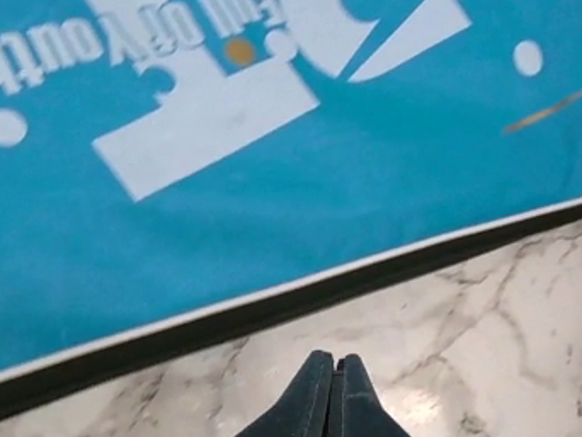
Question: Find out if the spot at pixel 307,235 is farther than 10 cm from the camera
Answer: Yes.

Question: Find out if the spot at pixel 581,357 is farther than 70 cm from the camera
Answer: No.

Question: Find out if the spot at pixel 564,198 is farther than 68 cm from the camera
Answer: No.

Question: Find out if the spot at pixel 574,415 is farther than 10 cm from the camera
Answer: Yes.

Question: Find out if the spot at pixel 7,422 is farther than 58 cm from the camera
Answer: No.

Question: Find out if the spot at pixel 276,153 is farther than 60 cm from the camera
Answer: No.

